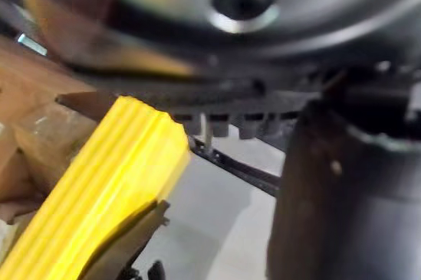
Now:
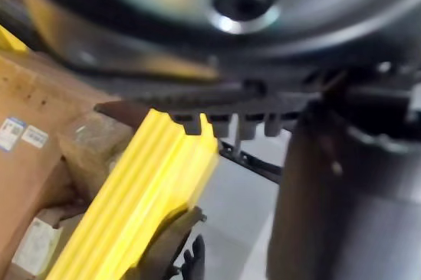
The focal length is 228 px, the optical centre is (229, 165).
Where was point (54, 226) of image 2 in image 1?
[8, 222]
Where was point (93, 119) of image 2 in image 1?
[54, 111]
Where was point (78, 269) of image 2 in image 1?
[30, 267]
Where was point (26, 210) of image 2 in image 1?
out of view
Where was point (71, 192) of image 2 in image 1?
[28, 186]
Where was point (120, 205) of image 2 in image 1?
[77, 202]
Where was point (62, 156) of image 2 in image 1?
[18, 148]
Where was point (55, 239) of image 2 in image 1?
[9, 235]
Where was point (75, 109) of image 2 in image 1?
[34, 99]
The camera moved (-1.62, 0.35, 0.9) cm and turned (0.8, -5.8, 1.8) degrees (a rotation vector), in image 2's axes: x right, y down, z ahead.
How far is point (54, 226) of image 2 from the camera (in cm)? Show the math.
Same point in image 1: (8, 222)
Lens distortion: small
Without the rotation = (8, 222) rotated by (-0.8, 5.8, -1.8) degrees = (50, 226)
Shift in x = 50 − 54 = -4 px, too small to triangulate
Estimated depth ≈ 38.0 cm
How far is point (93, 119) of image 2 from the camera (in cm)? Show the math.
Same point in image 1: (54, 111)
Lens distortion: small
Without the rotation = (54, 111) rotated by (-0.8, 5.8, -1.8) degrees = (87, 123)
Shift in x = 87 − 93 = -6 px, too small to triangulate
Estimated depth ≈ 38.1 cm
